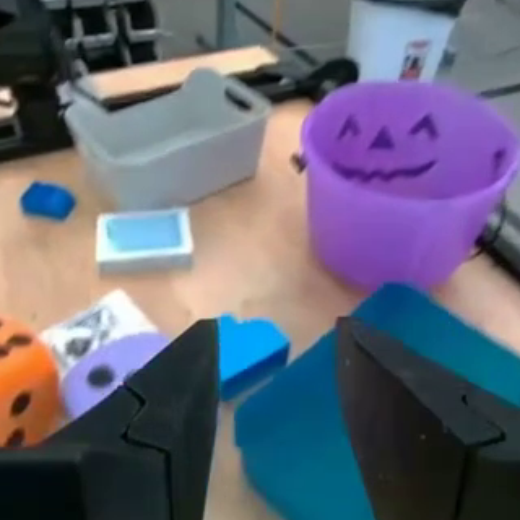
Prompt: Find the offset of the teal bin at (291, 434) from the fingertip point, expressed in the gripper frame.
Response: Right 38 millimeters, down 203 millimeters, forward 211 millimeters.

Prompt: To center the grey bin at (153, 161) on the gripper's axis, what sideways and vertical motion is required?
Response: Left 79 millimeters, down 43 millimeters.

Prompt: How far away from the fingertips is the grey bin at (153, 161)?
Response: 413 millimeters.

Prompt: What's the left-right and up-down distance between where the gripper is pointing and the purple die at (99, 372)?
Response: Left 89 millimeters, down 133 millimeters.

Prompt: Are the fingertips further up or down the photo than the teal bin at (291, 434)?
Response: Up.

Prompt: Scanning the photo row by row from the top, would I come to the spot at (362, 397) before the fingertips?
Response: No.

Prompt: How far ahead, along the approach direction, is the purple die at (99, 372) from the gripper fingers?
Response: 184 millimeters.

